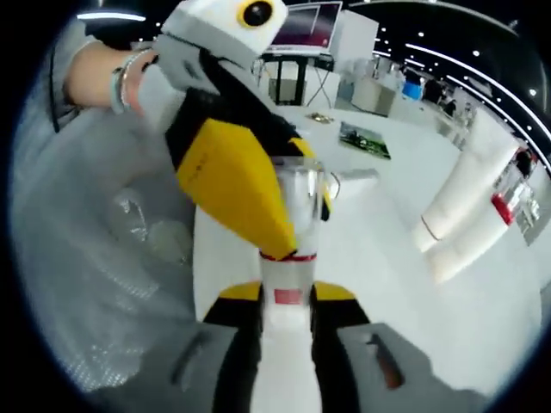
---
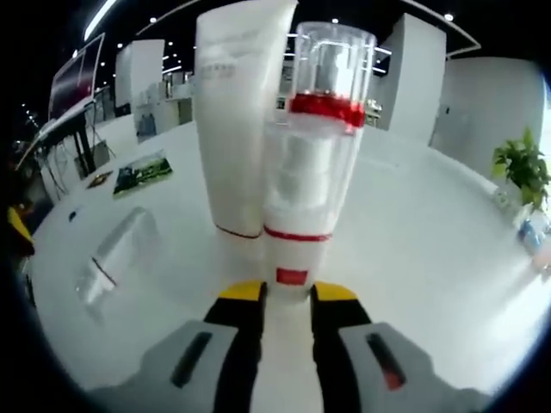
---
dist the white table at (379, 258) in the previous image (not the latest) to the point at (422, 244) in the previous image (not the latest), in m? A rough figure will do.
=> 0.07 m
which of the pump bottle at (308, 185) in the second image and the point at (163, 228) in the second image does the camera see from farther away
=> the point at (163, 228) in the second image
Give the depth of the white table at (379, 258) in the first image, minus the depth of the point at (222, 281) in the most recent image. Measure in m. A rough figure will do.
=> 0.05 m
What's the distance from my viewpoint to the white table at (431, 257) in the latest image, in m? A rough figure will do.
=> 0.16 m
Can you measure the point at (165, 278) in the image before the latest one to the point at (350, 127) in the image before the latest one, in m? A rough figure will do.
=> 0.49 m
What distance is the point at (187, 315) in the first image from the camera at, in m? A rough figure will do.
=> 0.12 m
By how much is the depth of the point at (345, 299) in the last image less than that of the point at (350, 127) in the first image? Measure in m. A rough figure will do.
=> 0.34 m
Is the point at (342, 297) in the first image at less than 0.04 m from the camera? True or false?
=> false
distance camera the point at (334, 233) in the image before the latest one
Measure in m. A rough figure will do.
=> 0.20 m
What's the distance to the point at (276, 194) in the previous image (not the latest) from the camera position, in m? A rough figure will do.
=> 0.05 m
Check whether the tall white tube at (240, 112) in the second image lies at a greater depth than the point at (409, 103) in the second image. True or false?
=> false
